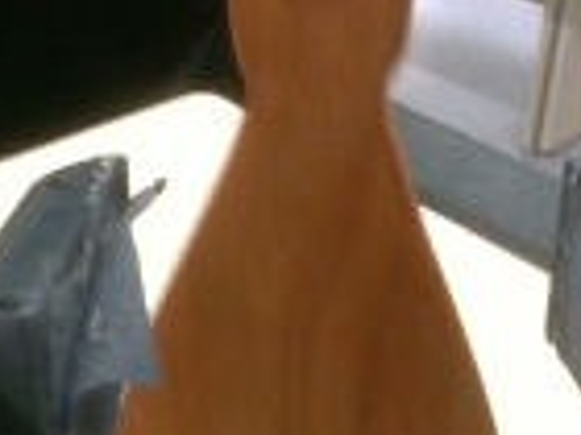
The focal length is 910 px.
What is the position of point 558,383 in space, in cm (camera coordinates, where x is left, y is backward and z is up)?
(-14.8, -51.1, -9.1)

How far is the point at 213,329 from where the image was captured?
0.14 metres

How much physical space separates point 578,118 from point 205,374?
2198mm

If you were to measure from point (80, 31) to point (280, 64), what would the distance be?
3.045 feet

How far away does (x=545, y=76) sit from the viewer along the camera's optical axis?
2.06 metres

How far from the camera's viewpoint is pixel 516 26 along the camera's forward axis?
2.83 m

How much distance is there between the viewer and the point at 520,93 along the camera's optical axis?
246.8cm

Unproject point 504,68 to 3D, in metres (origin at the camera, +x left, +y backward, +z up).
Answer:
(-0.614, -2.601, 0.432)

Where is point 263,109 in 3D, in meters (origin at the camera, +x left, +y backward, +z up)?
(0.004, -0.126, 0.015)

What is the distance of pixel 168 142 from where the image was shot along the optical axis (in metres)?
0.71

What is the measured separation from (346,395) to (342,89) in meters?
0.05

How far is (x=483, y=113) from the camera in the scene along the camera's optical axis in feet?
7.75

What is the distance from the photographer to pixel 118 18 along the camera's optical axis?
3.383 ft

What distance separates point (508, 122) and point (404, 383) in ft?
7.48

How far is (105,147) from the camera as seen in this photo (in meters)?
0.71

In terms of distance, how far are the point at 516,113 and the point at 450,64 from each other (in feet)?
1.11

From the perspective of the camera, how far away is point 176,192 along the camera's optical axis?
2.147 ft
